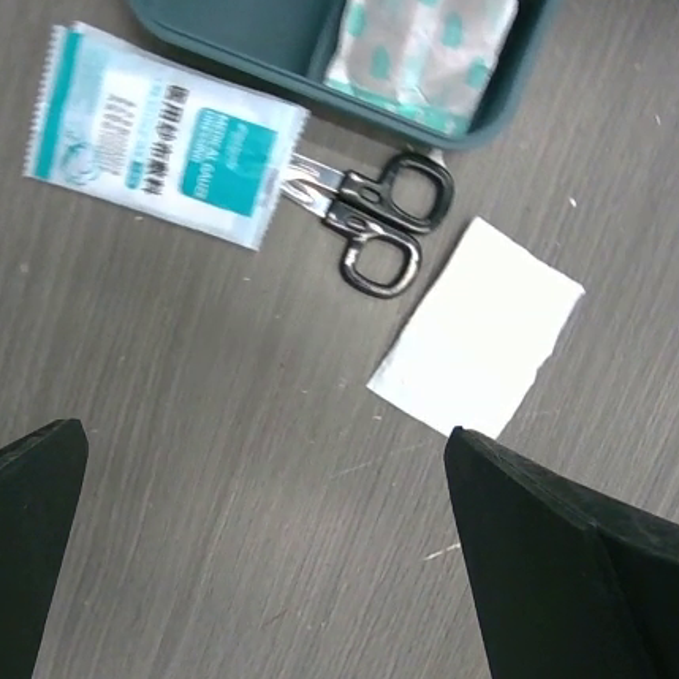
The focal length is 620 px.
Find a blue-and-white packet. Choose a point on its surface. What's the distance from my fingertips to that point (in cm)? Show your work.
Where the fingertips would meet: at (262, 435), depth ≈ 14.9 cm
Blue-and-white packet: at (162, 140), depth ≈ 24.8 cm
Forward = object depth - fingertip depth = 24.8 - 14.9 = 9.9 cm
Right of the fingertips ≈ -4.2 cm
Down from the fingertips ≈ -10.7 cm
Distance = √(forward² + right² + down²) = √(9.9² + (-4.2)² + (-10.7)²) = 15.2 cm
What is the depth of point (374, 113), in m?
0.236
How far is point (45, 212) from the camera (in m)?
0.263
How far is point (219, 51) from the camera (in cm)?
22.9
